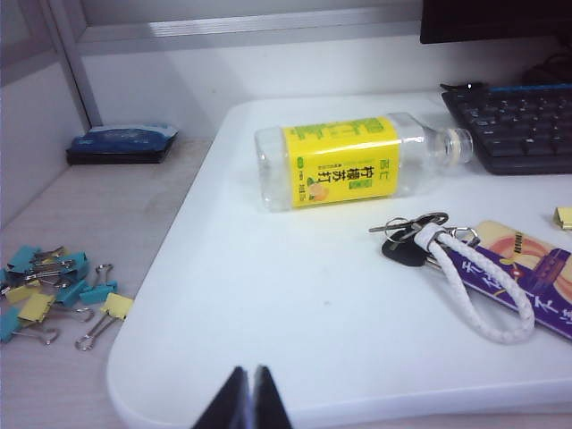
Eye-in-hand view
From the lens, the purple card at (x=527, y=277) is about 9 in away.
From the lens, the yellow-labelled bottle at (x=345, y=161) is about 12 in away.
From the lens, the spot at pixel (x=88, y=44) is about 22 in away.
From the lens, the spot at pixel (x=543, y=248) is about 10 in away.
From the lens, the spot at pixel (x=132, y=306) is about 10 in away.
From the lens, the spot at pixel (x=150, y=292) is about 10 in away.
